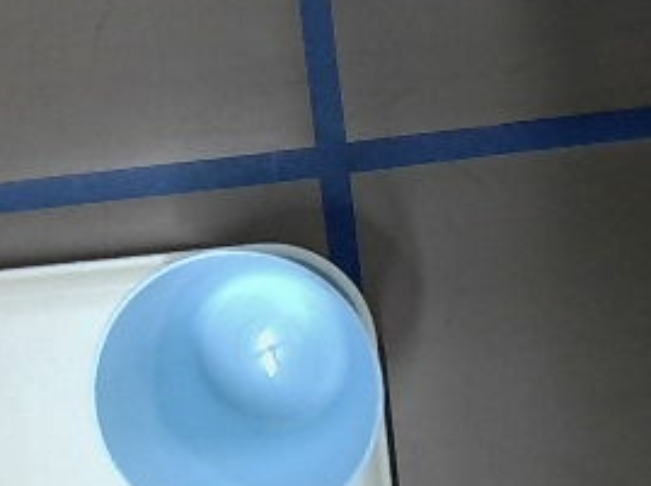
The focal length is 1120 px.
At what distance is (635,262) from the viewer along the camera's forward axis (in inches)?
14.42

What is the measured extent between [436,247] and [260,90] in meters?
0.077

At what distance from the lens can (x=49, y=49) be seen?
0.374 metres

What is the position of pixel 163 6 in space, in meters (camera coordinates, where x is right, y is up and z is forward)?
(-0.052, 0.076, 0.371)

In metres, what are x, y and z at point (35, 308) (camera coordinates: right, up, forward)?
(-0.096, -0.022, 0.379)

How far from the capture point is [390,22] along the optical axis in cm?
36.7

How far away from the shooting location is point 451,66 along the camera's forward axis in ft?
1.202

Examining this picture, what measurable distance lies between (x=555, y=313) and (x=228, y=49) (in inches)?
5.41

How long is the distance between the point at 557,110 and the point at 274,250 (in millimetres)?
102

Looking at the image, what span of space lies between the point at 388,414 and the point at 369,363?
34 mm

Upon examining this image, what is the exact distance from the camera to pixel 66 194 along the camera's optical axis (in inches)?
14.86

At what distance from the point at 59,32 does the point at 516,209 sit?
0.521ft

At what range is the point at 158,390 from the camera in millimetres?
338

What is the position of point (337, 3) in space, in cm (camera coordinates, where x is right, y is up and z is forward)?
(0.4, 7.7, 36.7)

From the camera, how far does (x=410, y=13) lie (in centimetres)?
36.6

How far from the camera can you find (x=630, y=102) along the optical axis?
36.3 cm

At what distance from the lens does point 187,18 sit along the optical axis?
37.1 cm

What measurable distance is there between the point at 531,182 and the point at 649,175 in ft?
0.127

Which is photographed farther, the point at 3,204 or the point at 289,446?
the point at 3,204
